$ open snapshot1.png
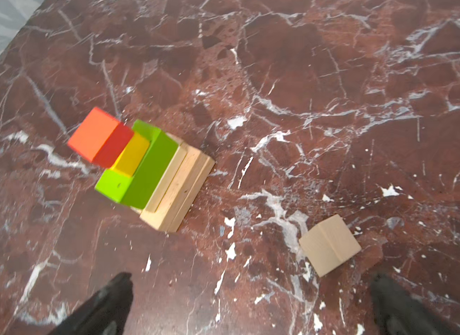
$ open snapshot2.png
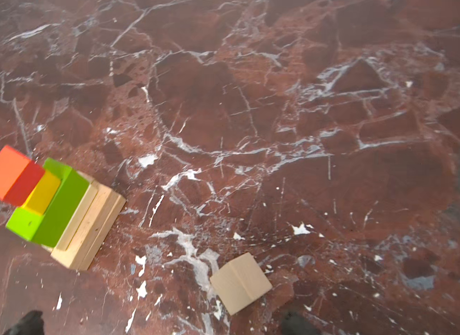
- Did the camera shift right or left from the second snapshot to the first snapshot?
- Left.
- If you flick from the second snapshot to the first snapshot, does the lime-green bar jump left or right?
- Right.
